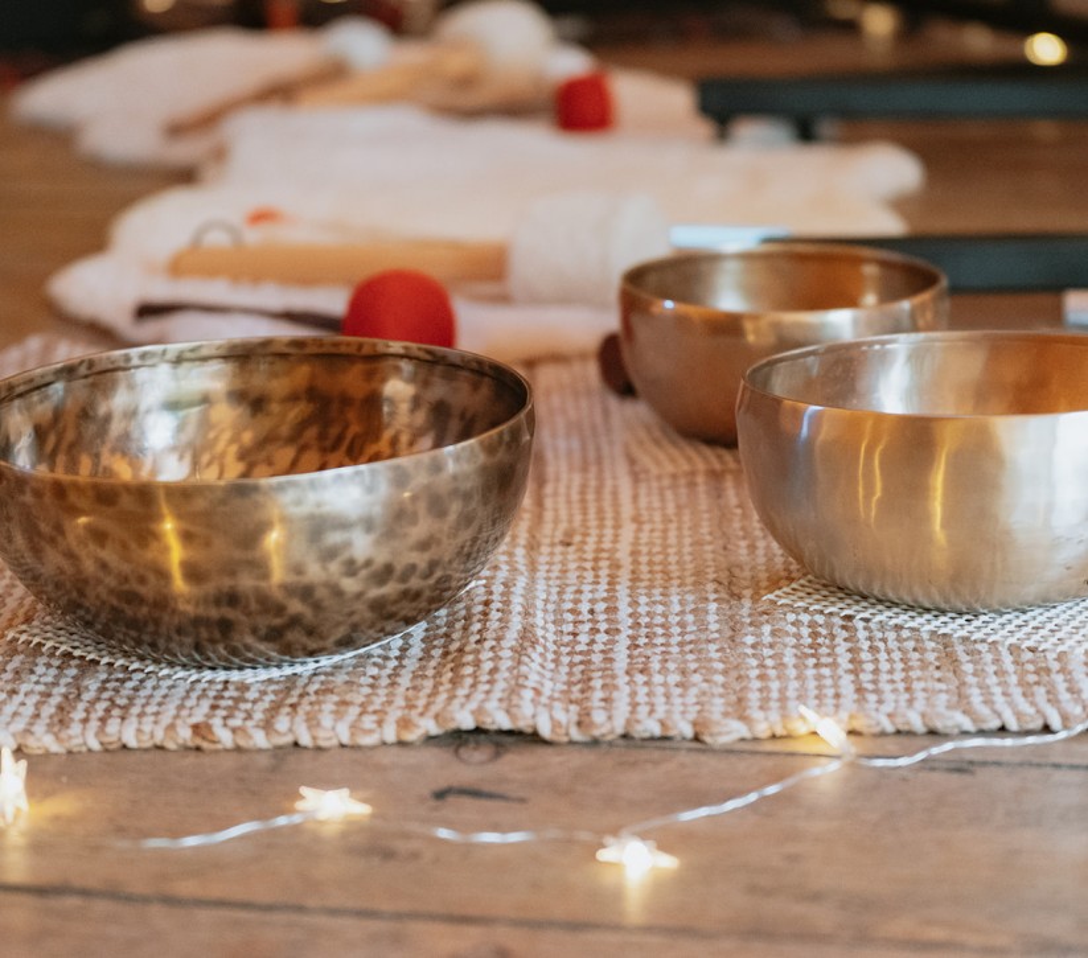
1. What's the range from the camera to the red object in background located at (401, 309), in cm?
109 centimeters
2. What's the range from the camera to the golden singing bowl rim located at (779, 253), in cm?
111 centimeters
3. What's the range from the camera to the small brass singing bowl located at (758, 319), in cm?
98 centimeters
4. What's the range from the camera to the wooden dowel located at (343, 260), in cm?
124 centimeters
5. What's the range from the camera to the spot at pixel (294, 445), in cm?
93 centimeters
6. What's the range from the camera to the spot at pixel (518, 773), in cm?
77 centimeters
